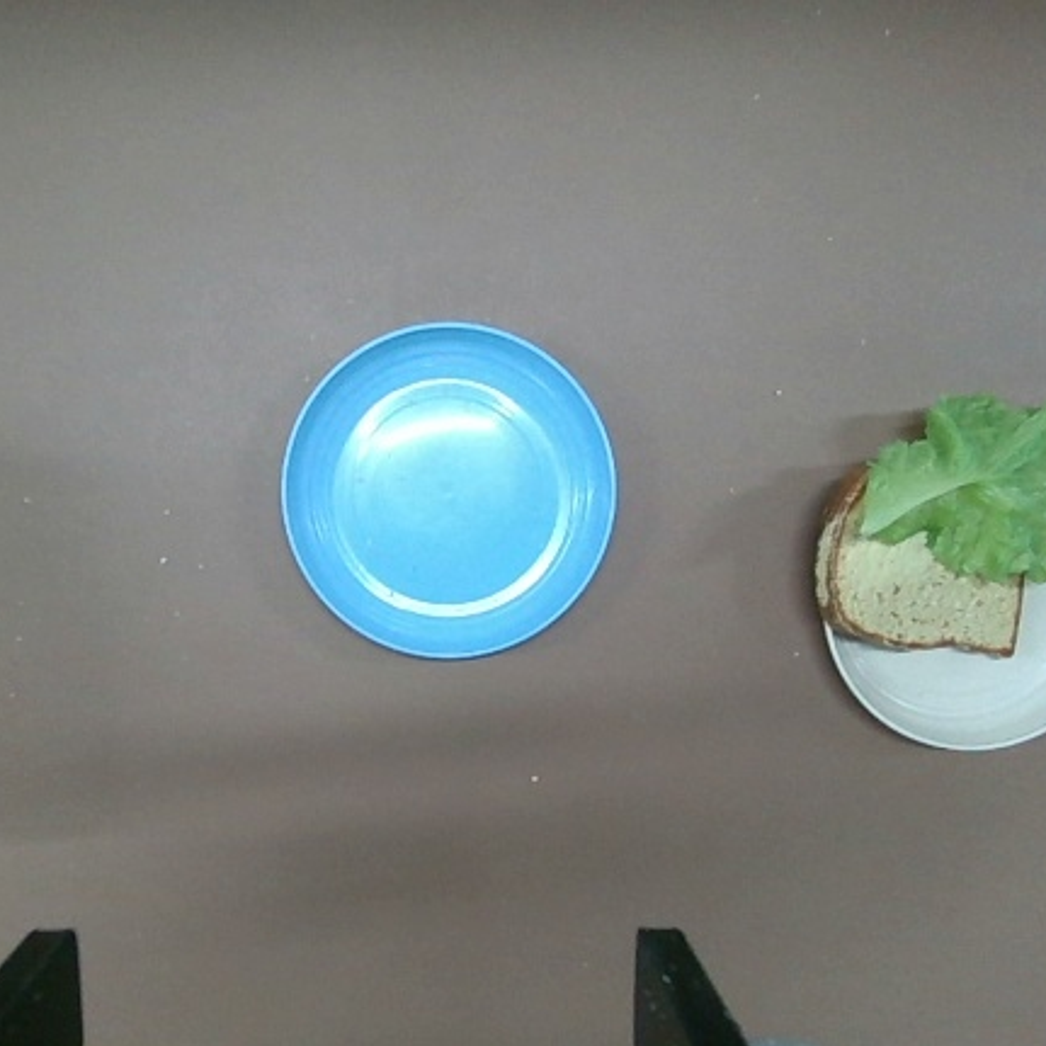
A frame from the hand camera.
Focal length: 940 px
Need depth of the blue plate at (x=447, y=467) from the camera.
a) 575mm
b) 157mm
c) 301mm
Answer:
a
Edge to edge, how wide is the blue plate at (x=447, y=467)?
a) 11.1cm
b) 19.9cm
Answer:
b
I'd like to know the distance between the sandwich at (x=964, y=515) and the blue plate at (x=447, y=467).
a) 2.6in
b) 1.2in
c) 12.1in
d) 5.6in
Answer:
c
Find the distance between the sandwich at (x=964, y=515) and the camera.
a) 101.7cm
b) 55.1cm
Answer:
b
